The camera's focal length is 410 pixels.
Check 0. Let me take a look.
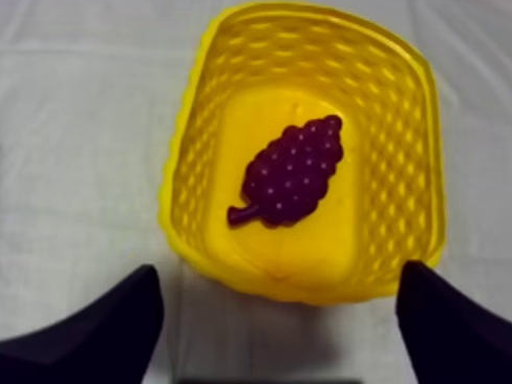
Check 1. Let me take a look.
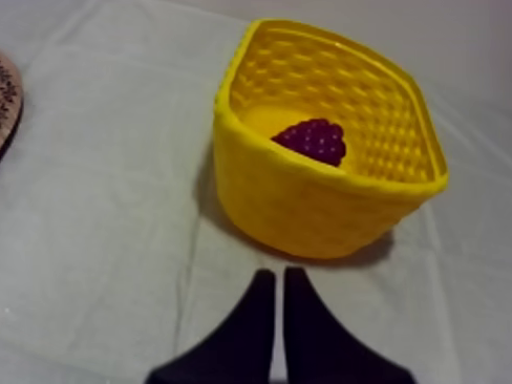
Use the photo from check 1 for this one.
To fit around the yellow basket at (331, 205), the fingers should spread 158 millimetres.
